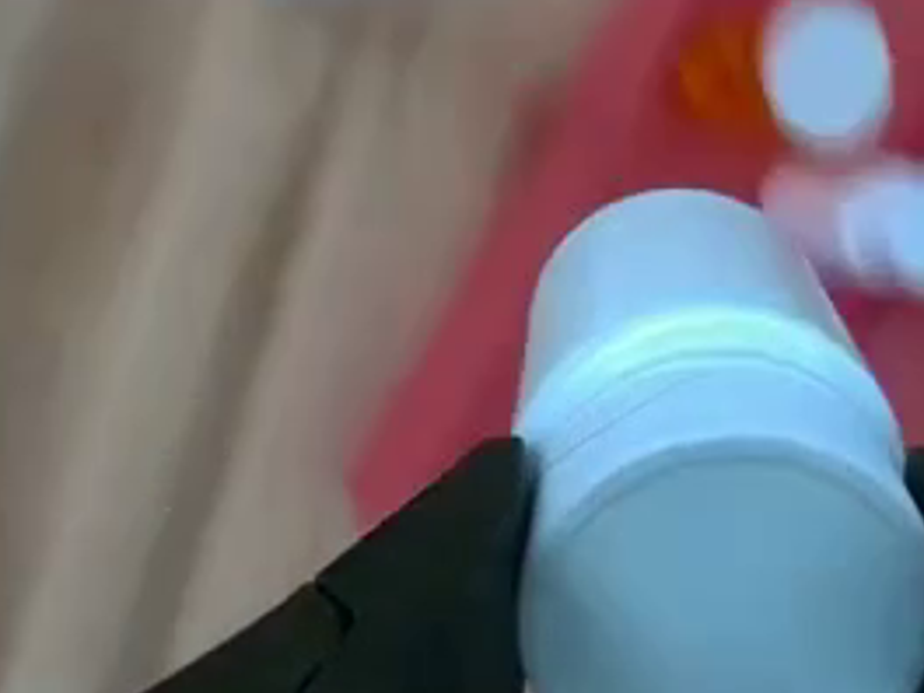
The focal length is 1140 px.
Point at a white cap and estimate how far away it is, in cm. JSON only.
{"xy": [827, 68], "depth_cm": 35.1}
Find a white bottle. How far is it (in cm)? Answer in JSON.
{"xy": [876, 218], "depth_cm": 37.2}
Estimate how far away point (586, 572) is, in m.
0.088
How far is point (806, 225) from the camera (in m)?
0.399
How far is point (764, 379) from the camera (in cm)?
9.6
